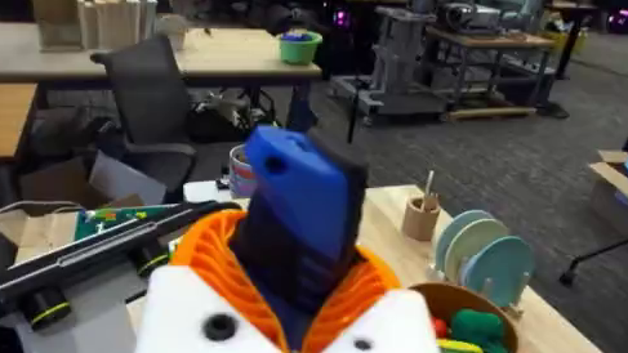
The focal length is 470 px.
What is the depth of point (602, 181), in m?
3.01
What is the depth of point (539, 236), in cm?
269.6
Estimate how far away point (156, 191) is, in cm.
96.0
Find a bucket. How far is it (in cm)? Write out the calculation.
Pixel: (297, 52)
Endpoints: (280, 47), (316, 47)
Size in pixels = 316 - 280 = 36 px
Physical size ≈ 17.3 cm
Distance from the camera = focal length · physical size / size in pixels = 470 · 17.3 / 36 = 225.9 cm
